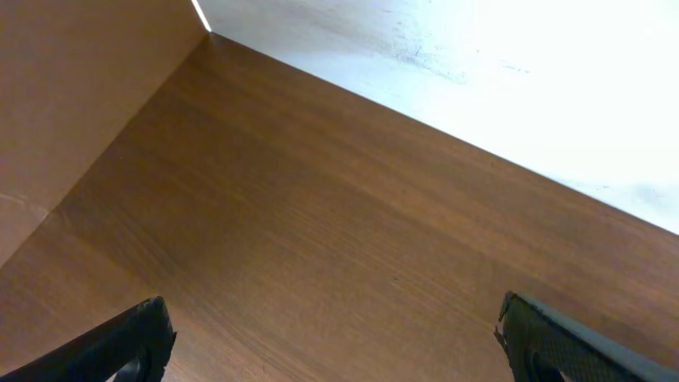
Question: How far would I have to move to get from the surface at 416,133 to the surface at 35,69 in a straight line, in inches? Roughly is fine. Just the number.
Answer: 21

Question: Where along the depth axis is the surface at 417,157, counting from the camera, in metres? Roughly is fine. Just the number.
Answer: 0.54

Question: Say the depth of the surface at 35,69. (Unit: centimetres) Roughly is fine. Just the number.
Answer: 44

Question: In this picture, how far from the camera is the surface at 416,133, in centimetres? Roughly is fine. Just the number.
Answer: 55

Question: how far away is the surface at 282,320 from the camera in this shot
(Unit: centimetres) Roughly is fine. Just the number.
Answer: 46

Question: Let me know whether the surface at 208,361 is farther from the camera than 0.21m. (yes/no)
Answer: yes

